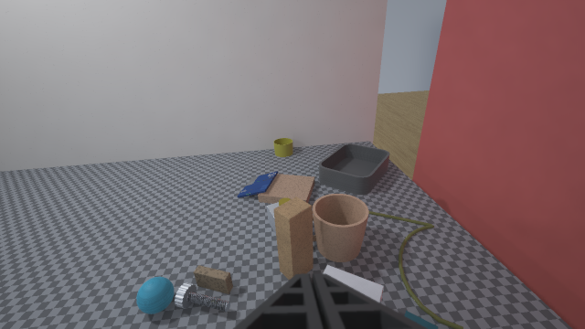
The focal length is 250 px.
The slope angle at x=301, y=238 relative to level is 90°.
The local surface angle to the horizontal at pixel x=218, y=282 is 89°.
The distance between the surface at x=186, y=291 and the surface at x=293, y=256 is 14.4 cm.
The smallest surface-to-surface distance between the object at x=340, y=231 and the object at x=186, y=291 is 13.3 cm.
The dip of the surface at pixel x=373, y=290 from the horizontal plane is 0°.
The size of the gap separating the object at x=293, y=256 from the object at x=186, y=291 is 8.2 cm.
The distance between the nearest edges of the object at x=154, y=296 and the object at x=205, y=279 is 2.8 cm.
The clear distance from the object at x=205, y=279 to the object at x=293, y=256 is 6.9 cm.
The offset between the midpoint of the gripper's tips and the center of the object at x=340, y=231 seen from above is 24.9 cm.
